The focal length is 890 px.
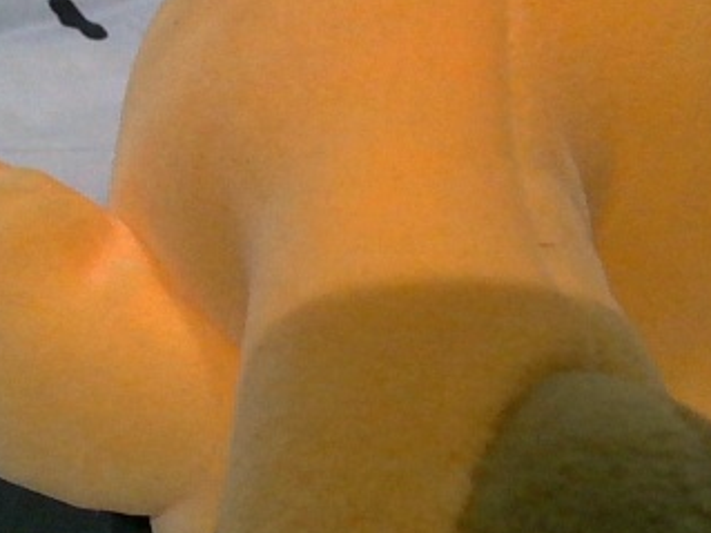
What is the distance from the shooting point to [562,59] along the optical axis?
0.312ft

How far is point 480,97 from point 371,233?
0.065 ft

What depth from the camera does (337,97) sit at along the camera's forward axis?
0.286 ft

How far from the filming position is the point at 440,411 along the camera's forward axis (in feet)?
0.238

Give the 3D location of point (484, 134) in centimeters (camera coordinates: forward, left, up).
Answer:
(8.1, -1.2, 1.2)

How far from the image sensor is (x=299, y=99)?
90 millimetres

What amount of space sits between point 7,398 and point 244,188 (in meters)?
0.054

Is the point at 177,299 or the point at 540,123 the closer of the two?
the point at 540,123

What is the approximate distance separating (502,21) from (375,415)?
45 mm

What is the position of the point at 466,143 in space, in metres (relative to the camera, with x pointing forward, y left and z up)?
(0.080, -0.010, 0.011)

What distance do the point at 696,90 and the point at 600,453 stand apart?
55 millimetres

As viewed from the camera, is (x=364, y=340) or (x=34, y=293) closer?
(x=364, y=340)

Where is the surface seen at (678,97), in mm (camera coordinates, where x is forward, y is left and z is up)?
(101, -37, 19)

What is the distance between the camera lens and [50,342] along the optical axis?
0.120 metres

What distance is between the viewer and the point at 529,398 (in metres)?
0.073

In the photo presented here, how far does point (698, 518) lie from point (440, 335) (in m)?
0.024

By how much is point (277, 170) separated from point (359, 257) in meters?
0.018

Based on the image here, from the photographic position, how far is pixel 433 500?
6.9 cm

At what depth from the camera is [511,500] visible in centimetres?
6.6

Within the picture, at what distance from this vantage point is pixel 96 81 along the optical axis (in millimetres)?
298
